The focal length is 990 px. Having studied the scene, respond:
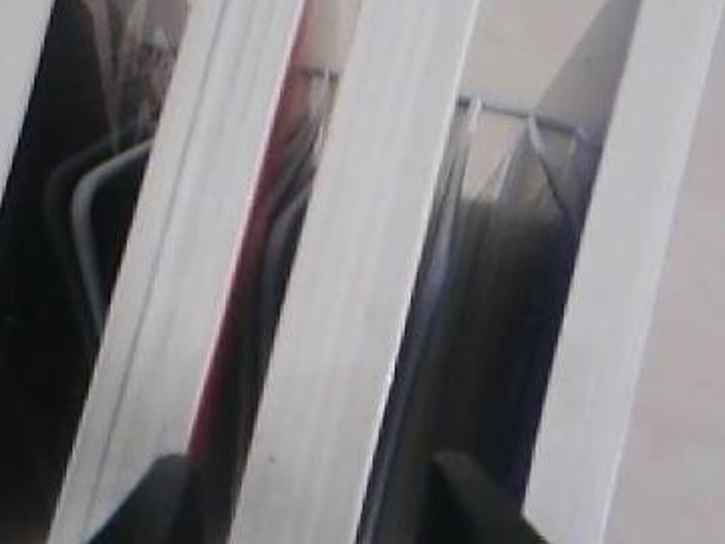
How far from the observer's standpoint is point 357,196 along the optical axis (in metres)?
0.146

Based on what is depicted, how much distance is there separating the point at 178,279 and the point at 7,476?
0.056m

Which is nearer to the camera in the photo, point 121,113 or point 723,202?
point 121,113

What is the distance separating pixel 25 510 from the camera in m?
0.184

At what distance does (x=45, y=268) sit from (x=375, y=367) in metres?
0.064

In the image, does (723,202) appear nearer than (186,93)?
No

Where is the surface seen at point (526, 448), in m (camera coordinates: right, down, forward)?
(0.024, 0.026, 0.145)

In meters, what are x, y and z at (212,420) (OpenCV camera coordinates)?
(-0.022, 0.022, 0.148)

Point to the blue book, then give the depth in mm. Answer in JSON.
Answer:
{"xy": [635, 222], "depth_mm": 145}

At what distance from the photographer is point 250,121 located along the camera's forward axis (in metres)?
0.147

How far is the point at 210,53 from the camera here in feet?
0.486

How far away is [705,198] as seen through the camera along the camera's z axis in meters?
0.361

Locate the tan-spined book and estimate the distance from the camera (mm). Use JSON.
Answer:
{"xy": [355, 327], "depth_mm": 143}

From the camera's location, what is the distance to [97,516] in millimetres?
141

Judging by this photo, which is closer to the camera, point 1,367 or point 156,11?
point 1,367

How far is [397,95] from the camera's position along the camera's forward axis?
149 millimetres

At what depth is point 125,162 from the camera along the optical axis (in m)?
0.187

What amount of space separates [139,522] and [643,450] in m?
0.281
